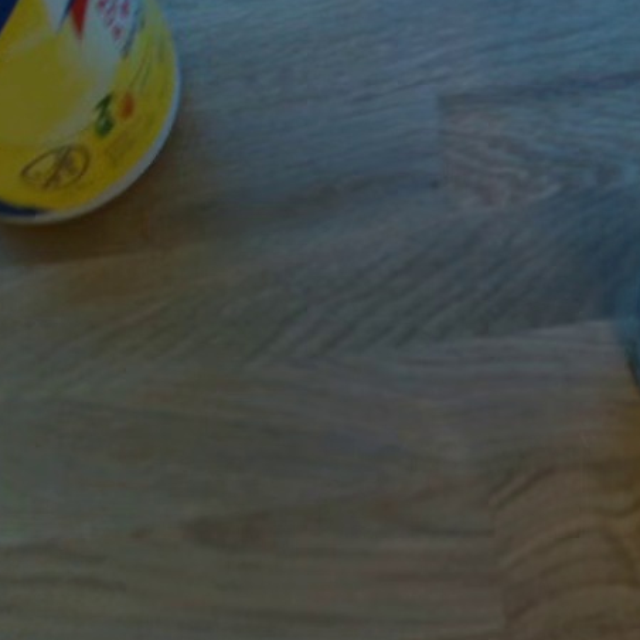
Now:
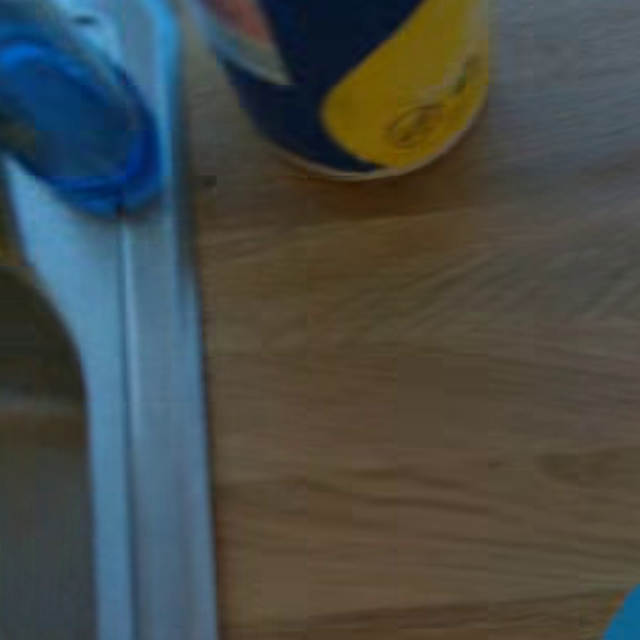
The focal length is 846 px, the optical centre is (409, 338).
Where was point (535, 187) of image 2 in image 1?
[218, 222]
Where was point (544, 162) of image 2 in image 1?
[228, 195]
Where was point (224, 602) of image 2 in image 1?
out of view
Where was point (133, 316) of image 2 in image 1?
out of view
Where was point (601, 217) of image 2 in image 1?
[281, 251]
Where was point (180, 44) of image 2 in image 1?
out of view
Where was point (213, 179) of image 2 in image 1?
out of view
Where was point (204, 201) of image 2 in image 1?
out of view
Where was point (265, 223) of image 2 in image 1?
out of view
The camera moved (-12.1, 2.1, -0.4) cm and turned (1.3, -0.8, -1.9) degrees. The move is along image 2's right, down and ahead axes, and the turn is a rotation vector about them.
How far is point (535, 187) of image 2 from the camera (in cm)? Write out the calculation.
Same point in image 1: (218, 222)
Lens distortion: small
With the camera's turn undone = (218, 222) rotated by (-1.3, 0.8, 1.9) degrees = (235, 236)
Disparity in x = 235 - 535 = -300 px
Pixels from centre = 235 - 409 = -174 px
Depth = (focal length · move right - pixels from centre · move ahead) / disparity = (846 · (-12.1) - (-174) · (-0.4)) / (-300) = (-10236.6 - 69.6) / (-300) = -10306.2 / (-300) = 34.4 cm
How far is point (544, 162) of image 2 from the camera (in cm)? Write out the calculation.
Same point in image 1: (228, 195)
Lens distortion: small
With the camera's turn undone = (228, 195) rotated by (-1.3, 0.8, 1.9) degrees = (245, 209)
Disparity in x = 245 - 544 = -299 px
Pixels from centre = 245 - 409 = -164 px
Depth = (focal length · move right - pixels from centre · move ahead) / disparity = (846 · (-12.1) - (-164) · (-0.4)) / (-299) = (-10236.6 - 65.6) / (-299) = -10302.2 / (-299) = 34.5 cm
